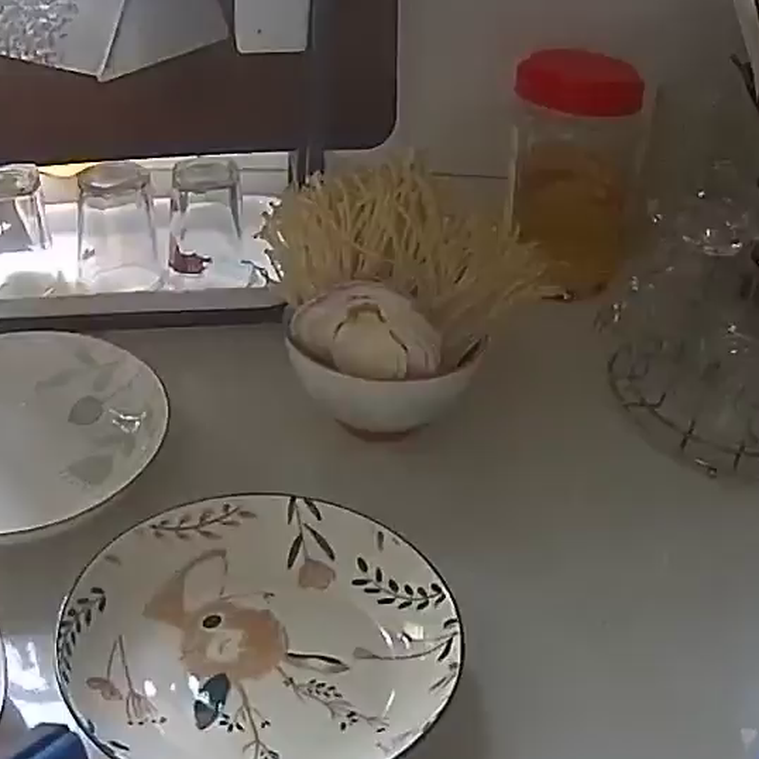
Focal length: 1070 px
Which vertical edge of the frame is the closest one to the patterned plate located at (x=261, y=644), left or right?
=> Left
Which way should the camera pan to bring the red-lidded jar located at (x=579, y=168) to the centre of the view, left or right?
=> Right
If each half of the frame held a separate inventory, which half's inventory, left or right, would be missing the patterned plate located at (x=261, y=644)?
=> Right
